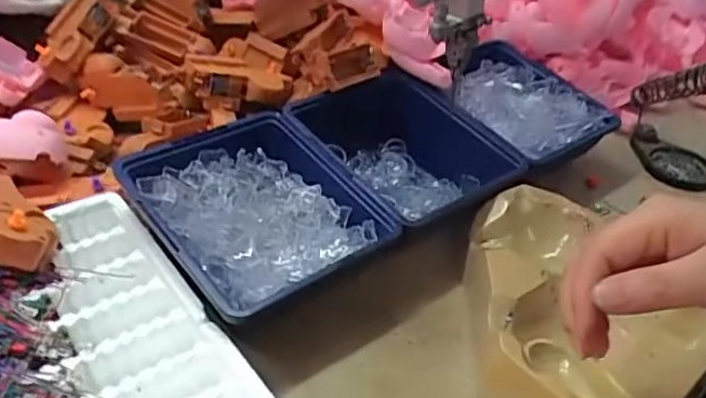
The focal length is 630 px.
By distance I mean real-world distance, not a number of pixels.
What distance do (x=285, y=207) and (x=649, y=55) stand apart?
1.786 feet

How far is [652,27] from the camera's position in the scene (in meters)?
0.77

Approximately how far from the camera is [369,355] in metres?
0.42

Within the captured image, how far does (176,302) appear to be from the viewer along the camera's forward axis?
40.2 centimetres

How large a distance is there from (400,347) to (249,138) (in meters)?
0.21

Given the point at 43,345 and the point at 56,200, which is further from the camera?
the point at 56,200

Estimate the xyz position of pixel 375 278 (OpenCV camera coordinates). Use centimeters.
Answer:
(1.7, 5.8, 46.1)

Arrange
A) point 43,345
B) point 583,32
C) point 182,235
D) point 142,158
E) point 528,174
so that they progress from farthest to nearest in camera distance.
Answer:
point 583,32 > point 528,174 > point 142,158 > point 182,235 > point 43,345

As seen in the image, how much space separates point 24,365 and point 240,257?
13.4 centimetres

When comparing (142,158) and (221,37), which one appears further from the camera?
(221,37)

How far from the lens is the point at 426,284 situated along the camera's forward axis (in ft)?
1.56

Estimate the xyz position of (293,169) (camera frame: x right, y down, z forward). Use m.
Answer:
(-0.048, -0.024, 0.510)

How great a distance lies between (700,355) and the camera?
15.44 inches

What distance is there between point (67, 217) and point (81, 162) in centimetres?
9.1

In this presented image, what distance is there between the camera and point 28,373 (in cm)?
34.7

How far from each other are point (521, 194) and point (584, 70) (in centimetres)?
32.2

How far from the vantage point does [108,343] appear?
1.232 feet

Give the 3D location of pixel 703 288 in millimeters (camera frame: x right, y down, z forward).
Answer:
(159, 40, 286)

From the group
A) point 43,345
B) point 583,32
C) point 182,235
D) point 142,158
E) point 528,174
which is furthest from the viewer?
point 583,32

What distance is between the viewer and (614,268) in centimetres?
29.5

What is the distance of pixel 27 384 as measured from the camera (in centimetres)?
34.0

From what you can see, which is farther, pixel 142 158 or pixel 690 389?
pixel 142 158

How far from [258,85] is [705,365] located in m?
0.43
